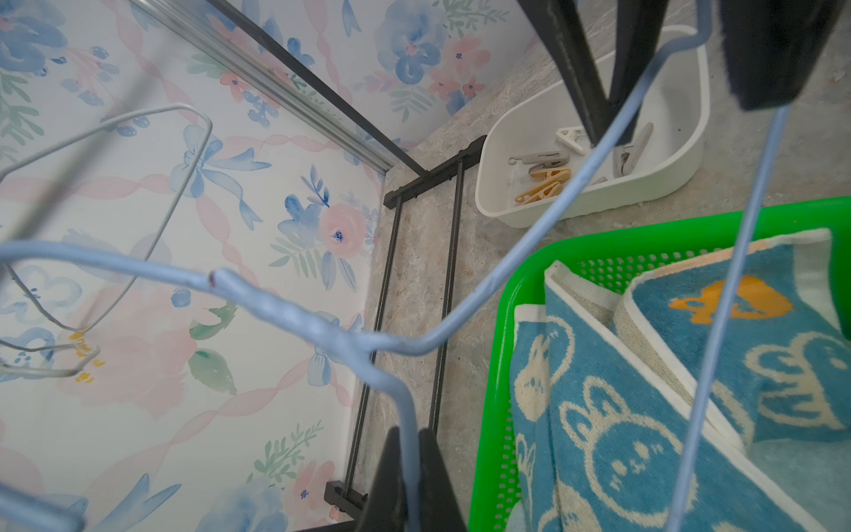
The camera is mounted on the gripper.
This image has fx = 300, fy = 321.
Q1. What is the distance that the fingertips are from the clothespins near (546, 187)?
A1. Looks like 39.2 cm.

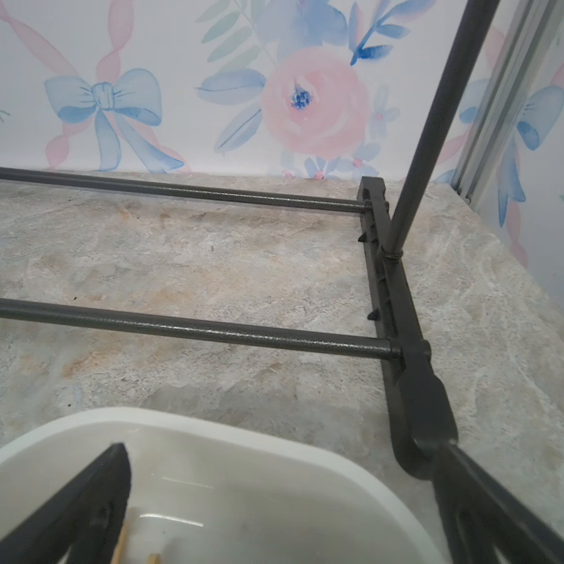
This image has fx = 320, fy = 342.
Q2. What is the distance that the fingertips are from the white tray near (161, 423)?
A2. Looks like 5.5 cm.

